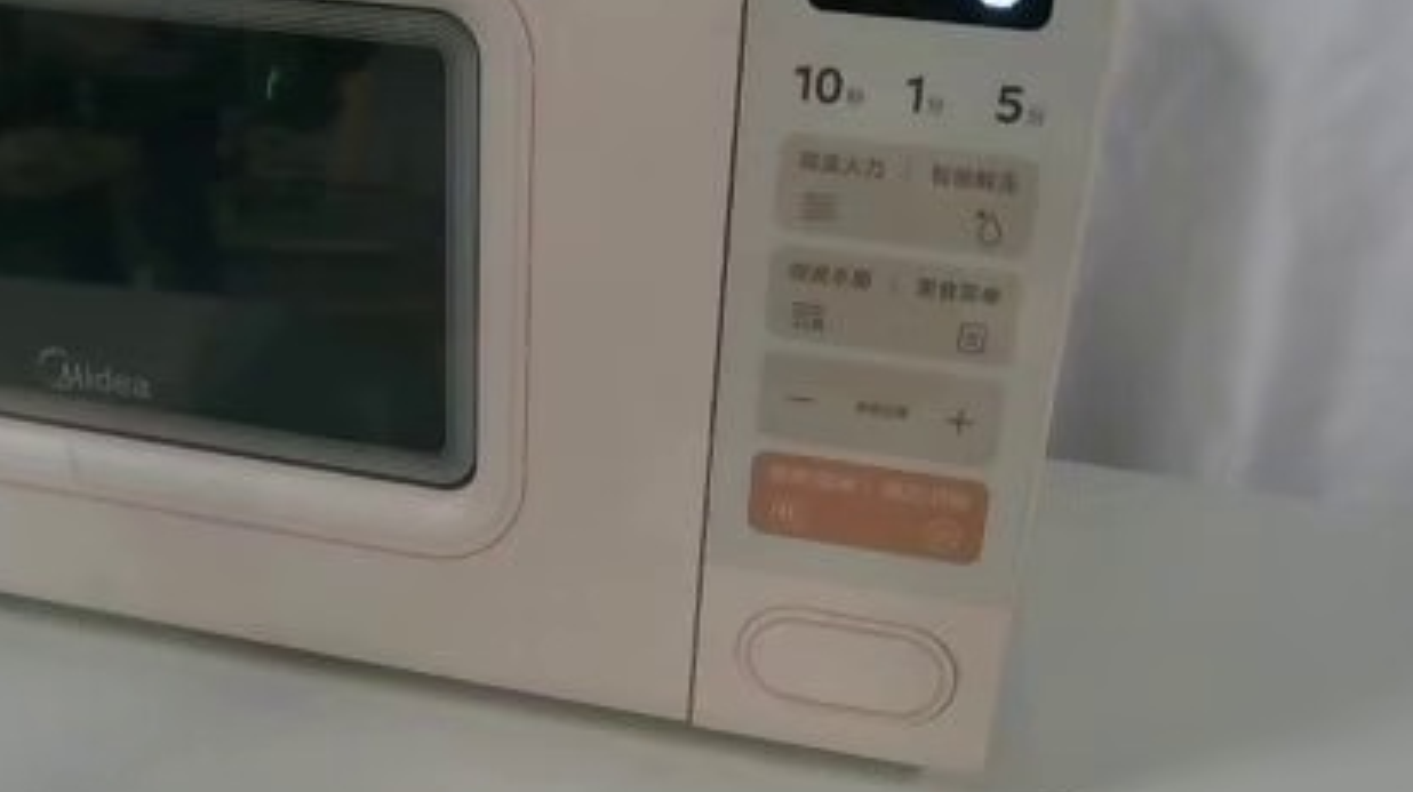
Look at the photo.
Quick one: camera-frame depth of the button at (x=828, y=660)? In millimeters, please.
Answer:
355 millimeters
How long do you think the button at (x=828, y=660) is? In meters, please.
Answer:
0.056 meters
